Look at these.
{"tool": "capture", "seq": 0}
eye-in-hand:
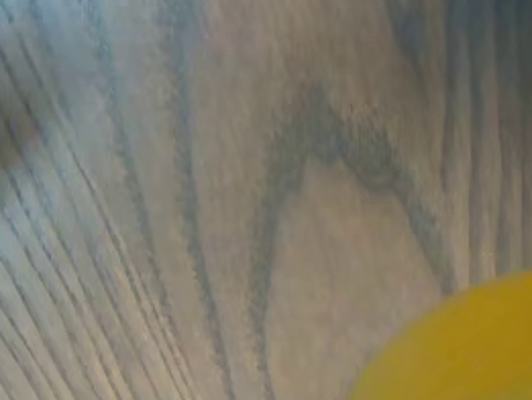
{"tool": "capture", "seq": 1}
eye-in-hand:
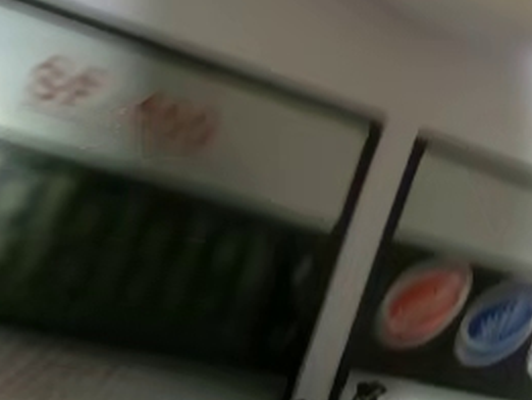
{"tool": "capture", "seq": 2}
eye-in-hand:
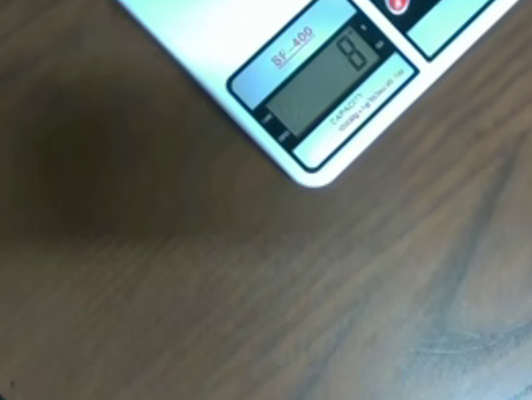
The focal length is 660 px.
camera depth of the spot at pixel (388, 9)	29.0 cm
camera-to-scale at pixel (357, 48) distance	29.0 cm
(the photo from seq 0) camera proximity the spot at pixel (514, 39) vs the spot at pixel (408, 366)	the spot at pixel (408, 366)
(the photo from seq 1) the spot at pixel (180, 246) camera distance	8.9 cm
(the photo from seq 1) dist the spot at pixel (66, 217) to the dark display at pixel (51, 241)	0.4 cm
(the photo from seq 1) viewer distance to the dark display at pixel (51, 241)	8.5 cm
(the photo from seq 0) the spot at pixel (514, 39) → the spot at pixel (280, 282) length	10.3 cm
